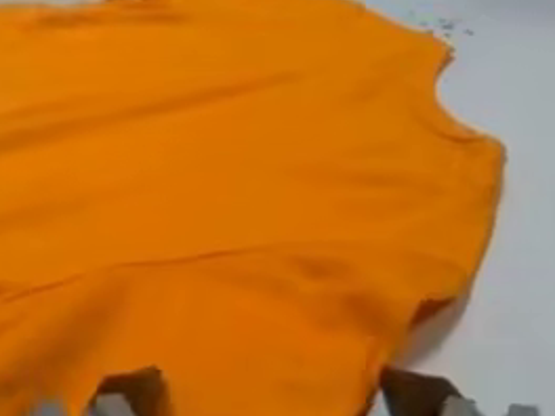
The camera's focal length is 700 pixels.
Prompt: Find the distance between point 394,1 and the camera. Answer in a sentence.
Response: That's 59.4 cm.

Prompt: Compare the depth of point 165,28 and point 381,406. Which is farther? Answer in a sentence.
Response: The more distant is point 165,28.

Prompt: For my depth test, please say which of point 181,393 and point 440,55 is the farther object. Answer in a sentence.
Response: Point 440,55 sits farther back.

